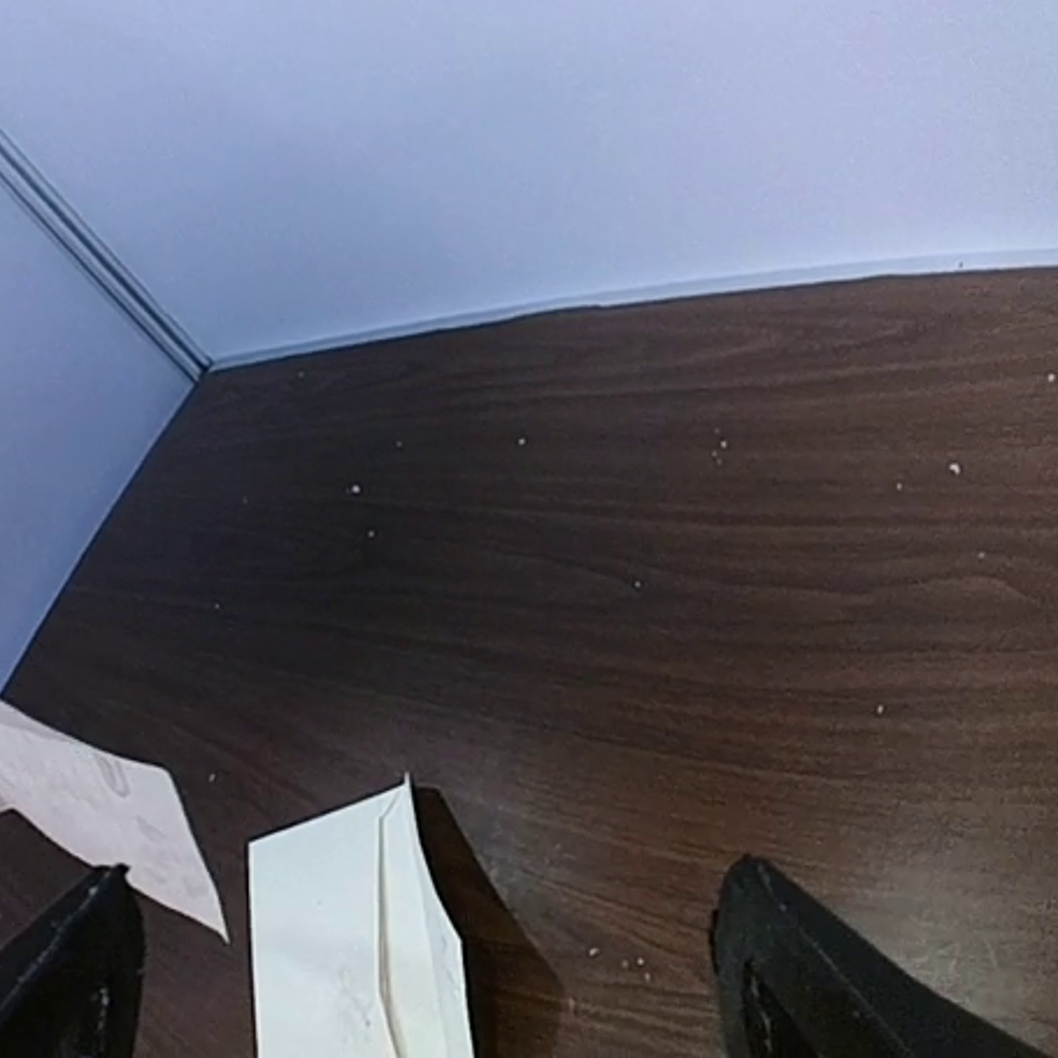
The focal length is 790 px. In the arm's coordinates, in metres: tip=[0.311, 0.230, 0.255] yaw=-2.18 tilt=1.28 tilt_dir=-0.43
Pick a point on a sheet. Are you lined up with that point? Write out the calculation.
Sheet: at (361, 975)
Going straight down, the gripper lands at: (761, 1028)
Offset right in the picture: about -0.184 m
Offset up in the picture: about 0.056 m
Picture right, in the arm's axes = (cos(yaw), sin(yaw)) = (cos(-2.18), sin(-2.18)) = (-0.572, -0.820)
Picture up, in the arm's axes = (-sin(yaw), cos(yaw)) = (0.820, -0.572)
Move = offset right * picture right + offset up * picture up = -0.184 * (-0.572, -0.820) + 0.056 * (0.820, -0.572) = (0.151, 0.119) m
Goal = tip + move = (0.311, 0.230) + (0.151, 0.119) = (0.462, 0.349) m
Length of the move = sqrt(0.151^2 + 0.119^2) = 0.192 m
Lined up (within 0.02 m)? 0.192 >= 0.02, so no
